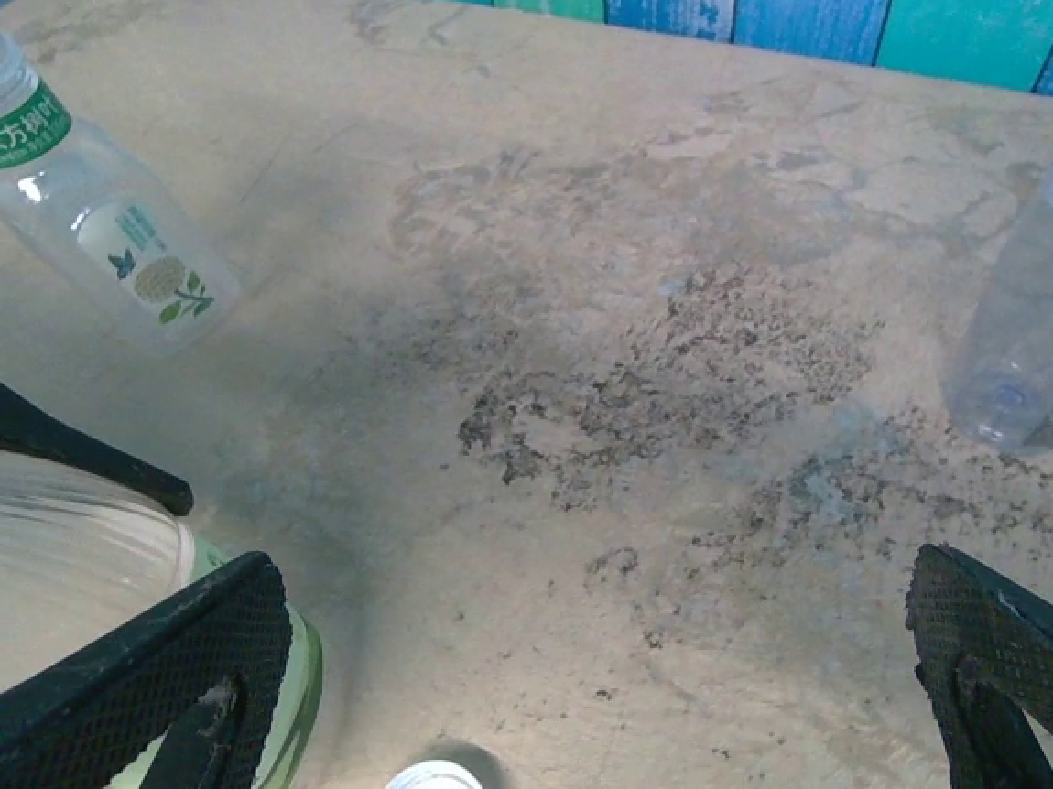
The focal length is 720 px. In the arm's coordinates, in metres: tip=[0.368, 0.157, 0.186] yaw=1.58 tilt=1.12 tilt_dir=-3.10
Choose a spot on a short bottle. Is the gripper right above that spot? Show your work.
Short bottle: at (83, 202)
Going straight down, the gripper lands at: (639, 760)
Error right in the image ~ -0.219 m
Error up in the image ~ 0.192 m
Image right, in the arm's axes = (cos(yaw), sin(yaw)) = (cos(1.58), sin(1.58)) = (-0.009, 1.000)
Image up, in the arm's axes = (-sin(yaw), cos(yaw)) = (-1.000, -0.009)
Move = error right * image right + error up * image up = -0.219 * (-0.009, 1.000) + 0.192 * (-1.000, -0.009) = (-0.190, -0.221) m
Goal = tip + move = (0.368, 0.157) + (-0.190, -0.221) = (0.178, -0.064) m
Distance to move = sqrt((-0.190)**2 + (-0.221)**2) = 0.291 m
Lined up (within 0.02 m)? 0.291 >= 0.02, so no
